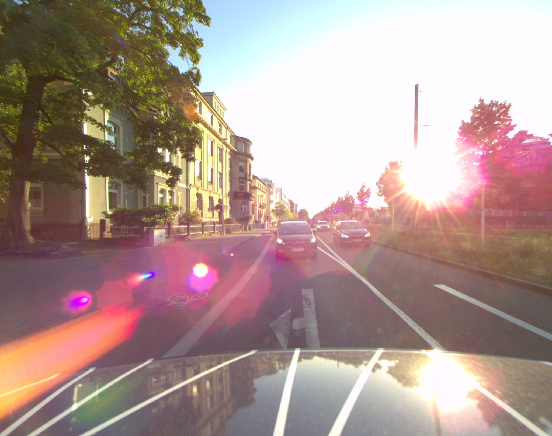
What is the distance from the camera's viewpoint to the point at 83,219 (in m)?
14.9

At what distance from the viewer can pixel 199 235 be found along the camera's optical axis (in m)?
21.3

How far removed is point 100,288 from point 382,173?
18475 millimetres

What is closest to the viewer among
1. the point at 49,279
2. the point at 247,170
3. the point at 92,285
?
the point at 92,285

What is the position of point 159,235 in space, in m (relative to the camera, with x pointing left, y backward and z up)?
(6.72, -15.10, -1.03)

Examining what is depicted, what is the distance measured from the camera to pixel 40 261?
9.68 meters

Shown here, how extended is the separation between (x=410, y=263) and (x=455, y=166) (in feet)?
13.2

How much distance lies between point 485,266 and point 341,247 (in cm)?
809

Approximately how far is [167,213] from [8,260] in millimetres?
6509

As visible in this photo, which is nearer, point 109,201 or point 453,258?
point 453,258

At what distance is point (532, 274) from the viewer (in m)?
5.76

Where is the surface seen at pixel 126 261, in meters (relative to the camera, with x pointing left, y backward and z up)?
(5.98, -10.46, -1.76)

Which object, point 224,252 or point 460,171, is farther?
point 224,252

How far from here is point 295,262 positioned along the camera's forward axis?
1017 cm

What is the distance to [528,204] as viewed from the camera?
199 feet

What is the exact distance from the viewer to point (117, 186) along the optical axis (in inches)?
700

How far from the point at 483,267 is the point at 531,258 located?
2303 millimetres

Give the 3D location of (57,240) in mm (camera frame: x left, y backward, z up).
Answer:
(12028, -14790, -1272)

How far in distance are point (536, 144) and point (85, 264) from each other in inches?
4175

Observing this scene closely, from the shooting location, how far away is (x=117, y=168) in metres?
11.4

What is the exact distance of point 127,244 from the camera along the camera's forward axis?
14284 millimetres

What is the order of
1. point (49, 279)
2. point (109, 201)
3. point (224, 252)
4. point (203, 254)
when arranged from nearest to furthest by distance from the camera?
point (49, 279), point (203, 254), point (224, 252), point (109, 201)

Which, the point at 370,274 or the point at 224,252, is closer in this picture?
the point at 370,274
